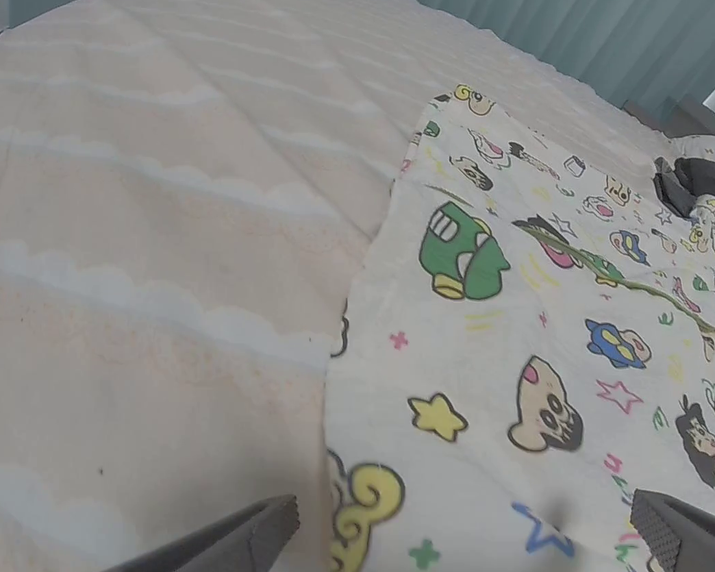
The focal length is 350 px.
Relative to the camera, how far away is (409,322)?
14.5cm

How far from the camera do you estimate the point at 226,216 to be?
16.7 centimetres

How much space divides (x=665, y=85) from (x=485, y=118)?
5.943 feet

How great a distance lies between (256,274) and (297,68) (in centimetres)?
25.6

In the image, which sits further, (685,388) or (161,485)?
(685,388)

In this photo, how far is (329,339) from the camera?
137 millimetres

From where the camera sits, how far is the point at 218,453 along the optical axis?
102mm

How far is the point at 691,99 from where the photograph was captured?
1.18 meters

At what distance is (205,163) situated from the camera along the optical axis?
189mm

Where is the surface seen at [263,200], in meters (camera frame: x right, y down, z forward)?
(-0.047, -0.042, 0.179)

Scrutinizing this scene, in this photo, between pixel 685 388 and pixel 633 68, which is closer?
pixel 685 388

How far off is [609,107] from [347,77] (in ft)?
3.68

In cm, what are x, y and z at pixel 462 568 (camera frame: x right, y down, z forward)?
(2.5, 8.0, 7.9)

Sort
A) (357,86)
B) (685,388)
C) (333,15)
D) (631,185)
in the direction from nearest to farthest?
(685,388), (357,86), (631,185), (333,15)

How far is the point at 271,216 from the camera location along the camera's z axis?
0.17 m

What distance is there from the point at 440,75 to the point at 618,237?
312 mm

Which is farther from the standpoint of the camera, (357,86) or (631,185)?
(631,185)

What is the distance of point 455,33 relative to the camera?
0.73 meters

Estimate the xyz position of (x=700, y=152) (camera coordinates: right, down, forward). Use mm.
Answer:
(1220, -559, 878)

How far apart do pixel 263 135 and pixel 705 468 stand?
1.067 ft

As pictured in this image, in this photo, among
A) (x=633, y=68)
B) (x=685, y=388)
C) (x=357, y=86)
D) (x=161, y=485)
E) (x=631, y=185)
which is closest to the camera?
(x=161, y=485)

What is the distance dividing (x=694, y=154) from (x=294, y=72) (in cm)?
144.4

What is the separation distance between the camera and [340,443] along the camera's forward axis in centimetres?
10.8
